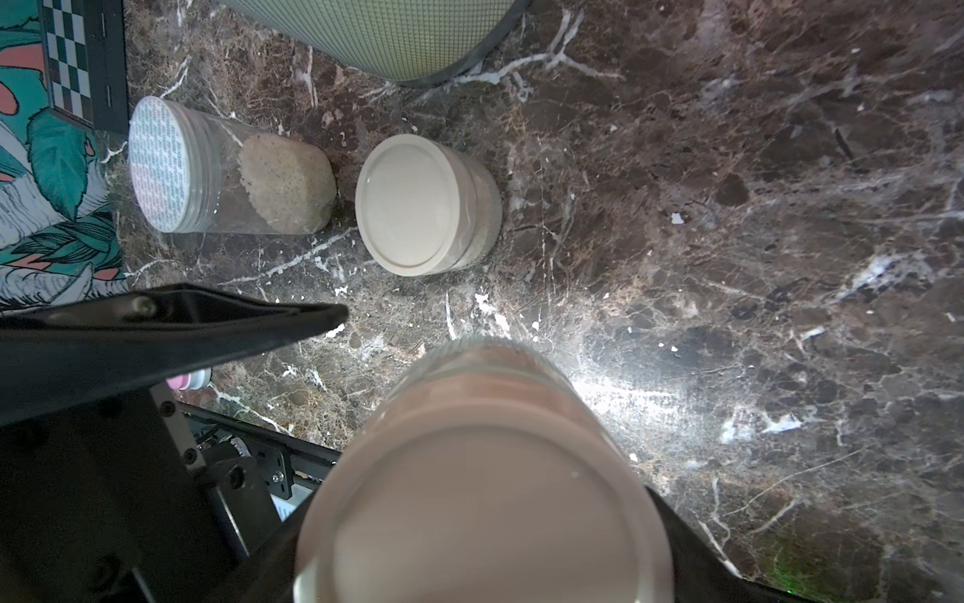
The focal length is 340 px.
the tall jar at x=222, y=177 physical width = 8.1 centimeters.
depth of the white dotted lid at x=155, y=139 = 22.9 centimeters.
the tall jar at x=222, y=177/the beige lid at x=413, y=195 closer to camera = The beige lid.
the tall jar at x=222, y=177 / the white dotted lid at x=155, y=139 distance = 4.5 centimeters.
